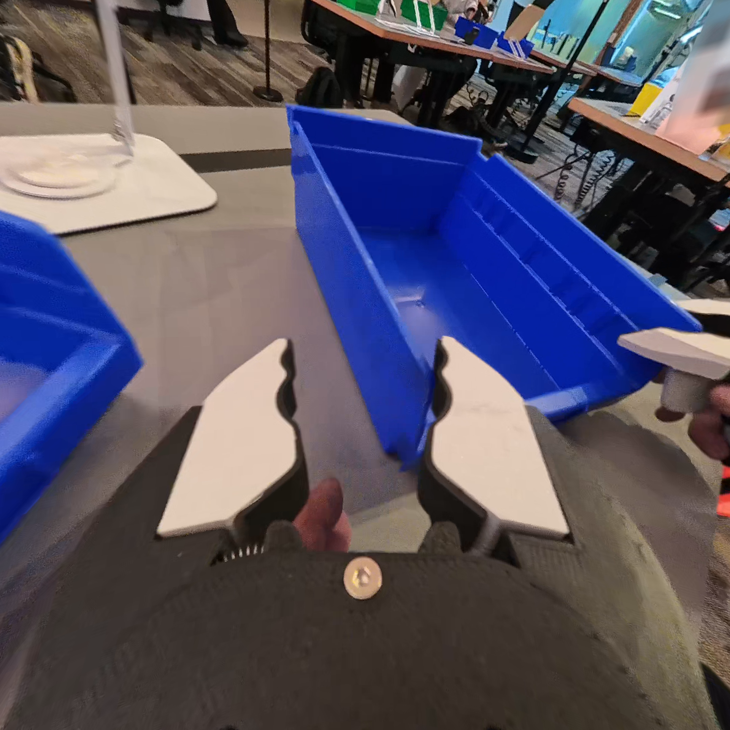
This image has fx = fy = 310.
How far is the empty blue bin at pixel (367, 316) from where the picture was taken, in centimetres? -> ~17.6 centimetres
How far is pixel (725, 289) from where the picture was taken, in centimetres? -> ~243.7 centimetres
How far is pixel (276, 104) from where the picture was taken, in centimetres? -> ~255.3 centimetres
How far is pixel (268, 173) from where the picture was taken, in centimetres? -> ~38.7 centimetres
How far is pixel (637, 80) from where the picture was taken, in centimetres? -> ~441.7 centimetres
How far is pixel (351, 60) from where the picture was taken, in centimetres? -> ~208.9 centimetres
